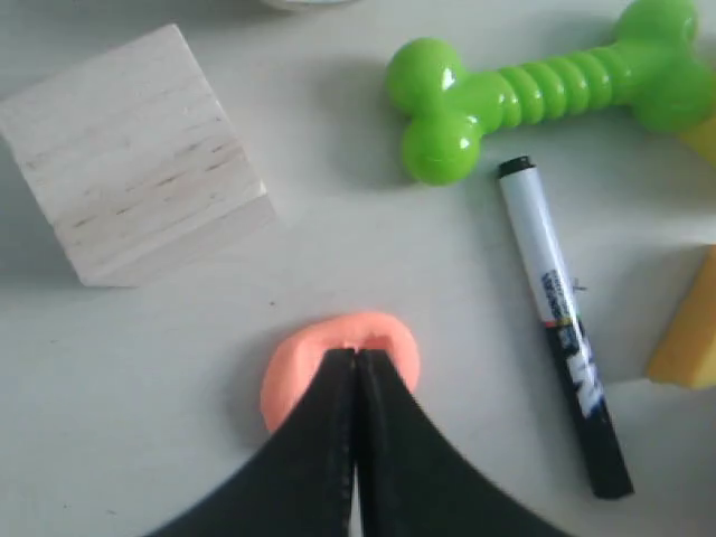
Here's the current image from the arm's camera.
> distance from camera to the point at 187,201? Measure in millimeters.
167 millimeters.
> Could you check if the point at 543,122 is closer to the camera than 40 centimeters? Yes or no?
Yes.
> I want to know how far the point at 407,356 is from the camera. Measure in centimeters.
22.3 centimeters.
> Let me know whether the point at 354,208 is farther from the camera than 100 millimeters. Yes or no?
Yes.
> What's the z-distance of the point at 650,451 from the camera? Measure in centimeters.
23.9 centimeters.
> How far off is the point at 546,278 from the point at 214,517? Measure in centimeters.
19.1 centimeters.
